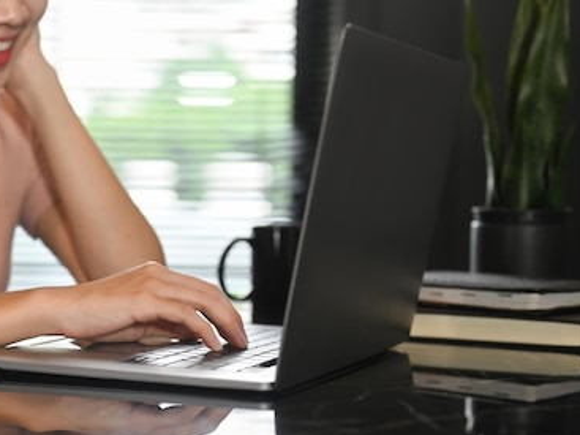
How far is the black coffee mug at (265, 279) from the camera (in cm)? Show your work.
Edge pixels: (259, 225), (259, 324)
True span ≈ 12.4 cm
Span in the image = 324 - 225 = 99 px
Focal length ≈ 1270 px
Distance = focal length * true span / span in the image = 1270 * 12.4 / 99 = 159.1 cm
